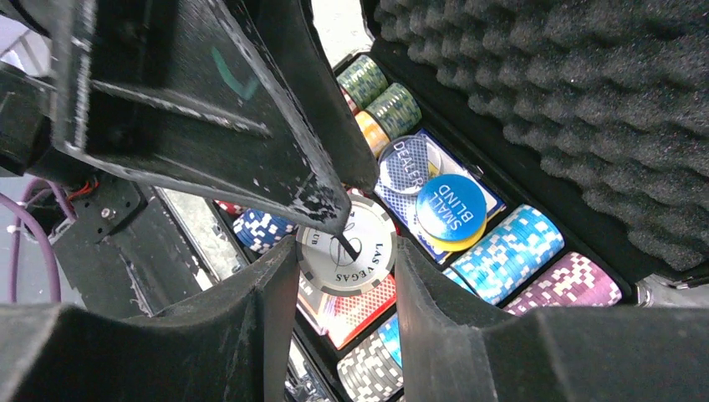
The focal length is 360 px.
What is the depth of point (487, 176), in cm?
27.4
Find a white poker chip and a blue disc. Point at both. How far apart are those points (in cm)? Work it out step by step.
White poker chip: pixel (343, 276), depth ≈ 14.0 cm
Blue disc: pixel (451, 211), depth ≈ 26.2 cm
Gap across the image ≈ 7.5 cm
Depth gap = 26.2 − 14.0 = 12.2 cm
Total distance = √(gap across the image² + depth gap²) = √(7.5² + 12.2²) = 14.3 cm
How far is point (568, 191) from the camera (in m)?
0.24
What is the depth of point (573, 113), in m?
0.20
